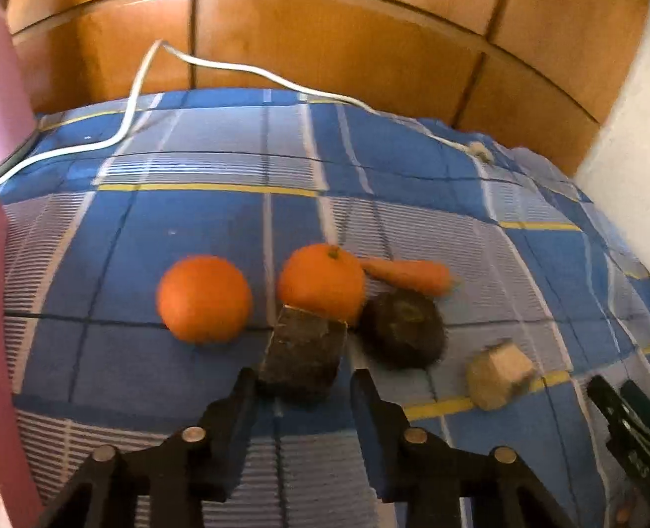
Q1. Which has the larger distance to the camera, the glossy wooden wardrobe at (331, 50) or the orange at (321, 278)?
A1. The glossy wooden wardrobe

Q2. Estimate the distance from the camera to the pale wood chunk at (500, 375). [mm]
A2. 121 mm

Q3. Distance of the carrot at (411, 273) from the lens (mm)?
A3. 171 mm

